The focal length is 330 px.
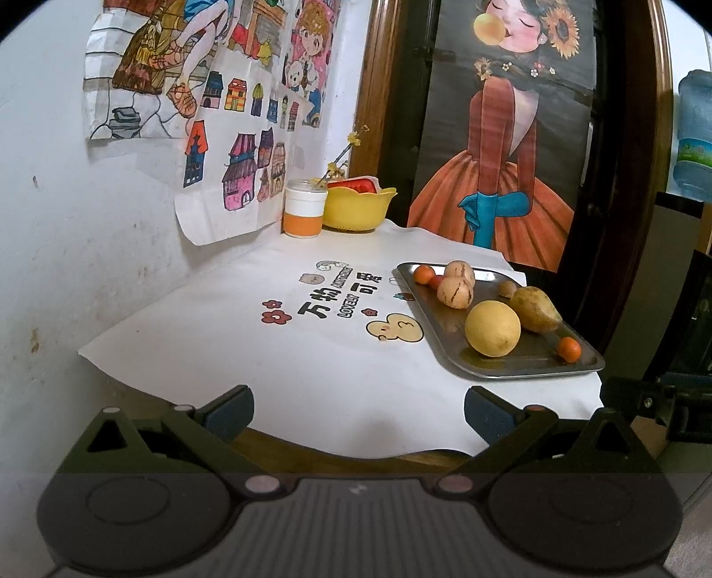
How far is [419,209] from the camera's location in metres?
1.060

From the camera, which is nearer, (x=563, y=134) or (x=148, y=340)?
(x=148, y=340)

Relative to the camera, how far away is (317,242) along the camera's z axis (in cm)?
62.1

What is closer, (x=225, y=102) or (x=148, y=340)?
(x=148, y=340)

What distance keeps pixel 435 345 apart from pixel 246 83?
1.358 ft

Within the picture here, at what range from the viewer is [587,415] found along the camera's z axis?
239mm

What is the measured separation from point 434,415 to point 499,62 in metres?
1.143

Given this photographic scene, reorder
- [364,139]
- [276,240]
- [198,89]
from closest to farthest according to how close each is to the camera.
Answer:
[198,89], [276,240], [364,139]

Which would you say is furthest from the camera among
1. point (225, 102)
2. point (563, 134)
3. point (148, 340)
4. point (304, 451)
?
point (563, 134)

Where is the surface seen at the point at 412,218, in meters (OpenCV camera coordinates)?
(0.182, -0.303, 1.076)

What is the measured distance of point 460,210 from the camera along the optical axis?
104.1cm

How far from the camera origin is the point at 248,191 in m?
0.458

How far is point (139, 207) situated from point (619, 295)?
3.921 ft

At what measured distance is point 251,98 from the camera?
37.6cm

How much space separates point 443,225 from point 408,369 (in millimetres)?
891

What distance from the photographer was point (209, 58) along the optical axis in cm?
27.4

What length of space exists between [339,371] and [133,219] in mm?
248

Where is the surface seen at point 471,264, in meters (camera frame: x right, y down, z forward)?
(0.230, -0.089, 0.643)

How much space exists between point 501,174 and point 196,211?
96.9 centimetres

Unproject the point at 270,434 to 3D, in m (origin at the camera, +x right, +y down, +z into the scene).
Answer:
(-0.056, 0.080, 0.192)

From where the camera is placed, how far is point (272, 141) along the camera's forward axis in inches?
18.86

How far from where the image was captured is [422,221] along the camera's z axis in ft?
3.536
